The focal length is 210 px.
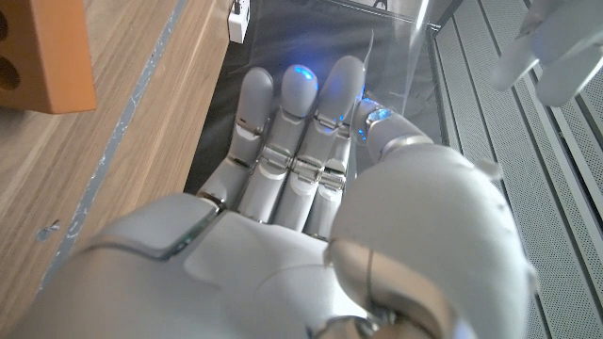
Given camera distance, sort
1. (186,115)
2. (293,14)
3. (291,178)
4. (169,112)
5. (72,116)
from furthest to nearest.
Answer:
(293,14), (186,115), (169,112), (72,116), (291,178)

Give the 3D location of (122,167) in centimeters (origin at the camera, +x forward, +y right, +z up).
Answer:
(30.7, -26.8, 1.3)

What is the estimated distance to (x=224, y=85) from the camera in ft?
2.341

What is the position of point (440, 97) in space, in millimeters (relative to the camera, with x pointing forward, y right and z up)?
(873, 564, 307)

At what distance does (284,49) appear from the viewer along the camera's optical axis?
0.807 m

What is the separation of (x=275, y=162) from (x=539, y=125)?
173.4cm

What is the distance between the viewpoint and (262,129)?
4.17 inches

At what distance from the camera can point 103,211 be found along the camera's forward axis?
0.283 metres

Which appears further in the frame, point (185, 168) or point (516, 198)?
point (516, 198)

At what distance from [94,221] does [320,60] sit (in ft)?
2.608

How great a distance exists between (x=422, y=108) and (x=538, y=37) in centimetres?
79.6

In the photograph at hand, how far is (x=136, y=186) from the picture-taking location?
0.346 metres

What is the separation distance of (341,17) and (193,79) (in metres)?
0.741

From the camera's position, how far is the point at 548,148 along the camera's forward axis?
113.4 cm

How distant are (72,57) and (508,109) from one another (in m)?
1.883

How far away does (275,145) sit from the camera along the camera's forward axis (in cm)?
10.5

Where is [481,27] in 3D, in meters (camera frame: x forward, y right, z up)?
(1.575, 1.330, 1.038)

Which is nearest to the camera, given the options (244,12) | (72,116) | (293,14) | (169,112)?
(72,116)

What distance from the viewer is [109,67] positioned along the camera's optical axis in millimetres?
261

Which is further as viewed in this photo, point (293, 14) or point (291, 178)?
point (293, 14)

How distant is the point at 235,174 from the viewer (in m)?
0.104

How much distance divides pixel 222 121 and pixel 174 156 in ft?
0.778

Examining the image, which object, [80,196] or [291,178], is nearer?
[291,178]
